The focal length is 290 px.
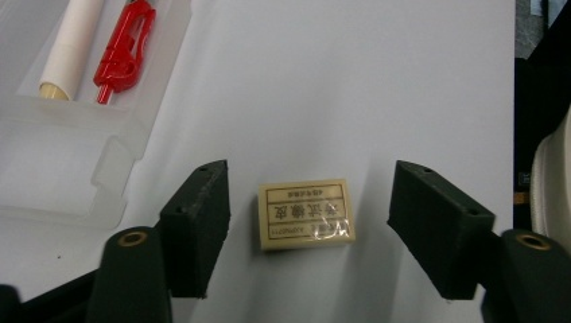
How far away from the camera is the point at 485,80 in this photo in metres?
0.14

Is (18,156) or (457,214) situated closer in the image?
(457,214)

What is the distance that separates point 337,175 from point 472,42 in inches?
4.15

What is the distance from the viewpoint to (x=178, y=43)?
0.15 metres

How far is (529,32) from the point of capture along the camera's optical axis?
1.03m

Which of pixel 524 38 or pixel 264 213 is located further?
pixel 524 38

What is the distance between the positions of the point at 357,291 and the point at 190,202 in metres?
0.07

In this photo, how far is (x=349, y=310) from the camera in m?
0.10

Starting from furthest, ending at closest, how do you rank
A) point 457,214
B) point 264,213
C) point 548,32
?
1. point 548,32
2. point 264,213
3. point 457,214

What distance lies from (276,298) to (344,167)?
58 millimetres

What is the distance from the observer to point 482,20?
0.16 meters

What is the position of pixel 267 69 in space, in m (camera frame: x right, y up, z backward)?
(-0.009, 0.045, -0.143)

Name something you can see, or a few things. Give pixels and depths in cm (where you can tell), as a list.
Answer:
- white desk [349, 81]: 14.1 cm
- small cream eraser [307, 214]: 10.5 cm
- clear plastic pencil case [61, 155]

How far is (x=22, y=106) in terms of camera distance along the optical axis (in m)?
0.13

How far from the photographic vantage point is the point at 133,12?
5.54 inches

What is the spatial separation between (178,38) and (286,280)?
128 mm

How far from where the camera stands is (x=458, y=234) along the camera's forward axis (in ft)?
0.22

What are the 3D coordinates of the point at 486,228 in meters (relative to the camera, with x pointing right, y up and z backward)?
(0.045, -0.015, -0.064)
